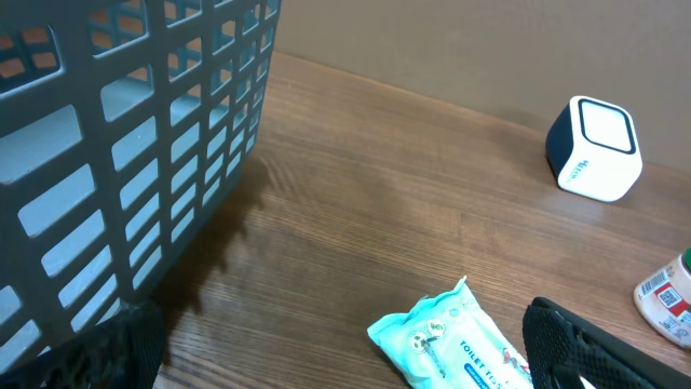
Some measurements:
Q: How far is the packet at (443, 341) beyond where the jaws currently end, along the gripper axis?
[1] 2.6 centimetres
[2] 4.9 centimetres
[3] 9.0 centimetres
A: 3
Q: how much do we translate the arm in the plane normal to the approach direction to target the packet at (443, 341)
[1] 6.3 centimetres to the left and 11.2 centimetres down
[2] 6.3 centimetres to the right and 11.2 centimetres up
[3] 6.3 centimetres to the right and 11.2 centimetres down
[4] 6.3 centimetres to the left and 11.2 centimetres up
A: 3
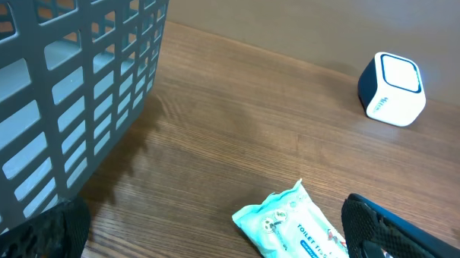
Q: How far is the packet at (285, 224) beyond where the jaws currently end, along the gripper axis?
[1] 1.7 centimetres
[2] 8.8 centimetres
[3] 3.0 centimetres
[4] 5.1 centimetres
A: 2
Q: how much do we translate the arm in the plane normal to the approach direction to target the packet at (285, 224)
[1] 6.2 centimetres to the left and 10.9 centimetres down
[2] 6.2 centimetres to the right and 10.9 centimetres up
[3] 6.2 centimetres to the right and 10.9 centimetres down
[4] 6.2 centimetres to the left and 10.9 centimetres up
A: 3
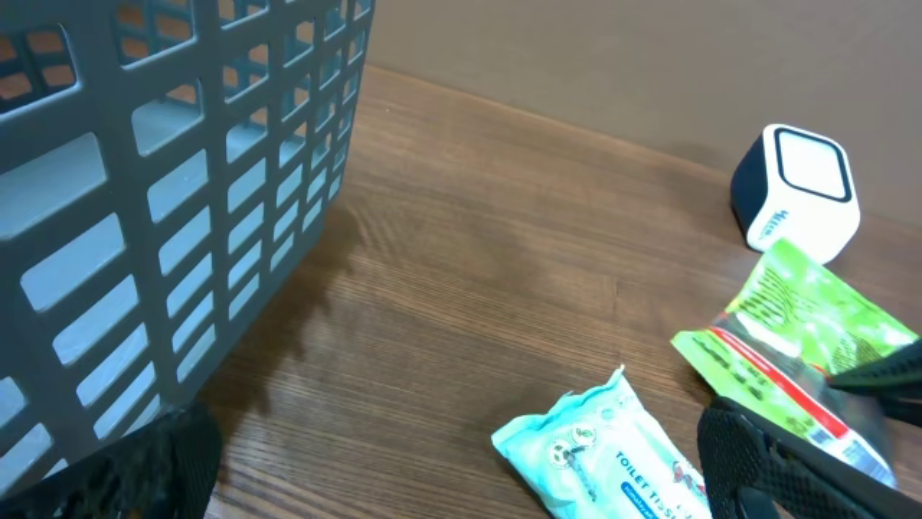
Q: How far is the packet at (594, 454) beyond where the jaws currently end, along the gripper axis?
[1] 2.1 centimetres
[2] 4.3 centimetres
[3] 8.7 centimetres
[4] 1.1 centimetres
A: 3
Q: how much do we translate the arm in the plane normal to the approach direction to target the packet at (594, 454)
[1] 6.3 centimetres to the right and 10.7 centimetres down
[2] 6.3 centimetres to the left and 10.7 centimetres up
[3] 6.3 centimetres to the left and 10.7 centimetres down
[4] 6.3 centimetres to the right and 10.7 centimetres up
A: 1
